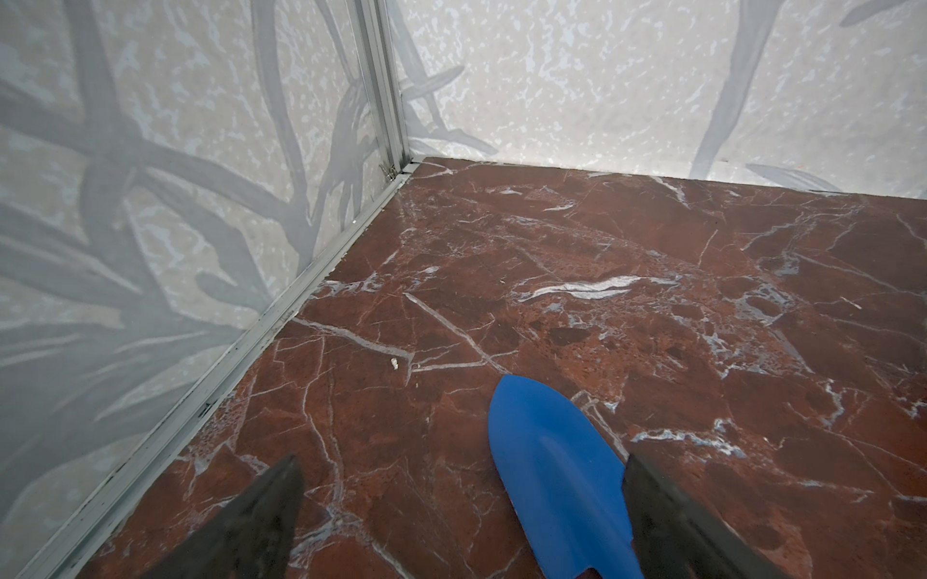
To be level with the blue toy shovel @ (551, 461), the gripper must still advance 51 millimeters.
The lateral move that lines the hand up with the blue toy shovel @ (551, 461) is 48 millimeters to the right.
